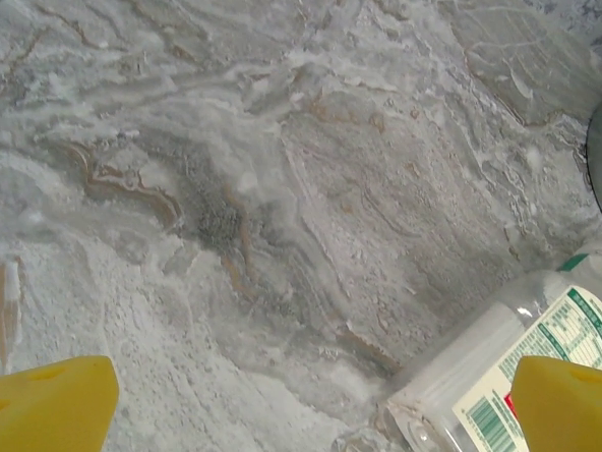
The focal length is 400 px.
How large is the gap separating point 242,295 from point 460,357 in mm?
118

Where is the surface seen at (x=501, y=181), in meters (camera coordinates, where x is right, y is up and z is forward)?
(0.155, 0.034, 0.305)

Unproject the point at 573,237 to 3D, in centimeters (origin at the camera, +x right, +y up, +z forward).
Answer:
(21.5, -0.9, 30.8)

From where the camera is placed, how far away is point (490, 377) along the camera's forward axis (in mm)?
181

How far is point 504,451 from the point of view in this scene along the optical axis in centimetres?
17.0

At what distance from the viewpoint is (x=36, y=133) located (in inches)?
8.75

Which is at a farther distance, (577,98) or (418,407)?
(577,98)

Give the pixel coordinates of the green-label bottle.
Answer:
(506, 386)

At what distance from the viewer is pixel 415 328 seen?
0.25 metres

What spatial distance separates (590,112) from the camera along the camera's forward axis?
360mm

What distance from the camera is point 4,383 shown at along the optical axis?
0.08 metres

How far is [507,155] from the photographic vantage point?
1.032 ft

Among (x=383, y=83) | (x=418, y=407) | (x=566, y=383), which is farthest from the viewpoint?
(x=383, y=83)

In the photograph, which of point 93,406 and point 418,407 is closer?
point 93,406

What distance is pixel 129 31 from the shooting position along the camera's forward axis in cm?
25.6

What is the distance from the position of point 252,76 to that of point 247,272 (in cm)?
13.4

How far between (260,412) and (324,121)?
0.614ft

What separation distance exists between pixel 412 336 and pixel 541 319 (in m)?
0.07
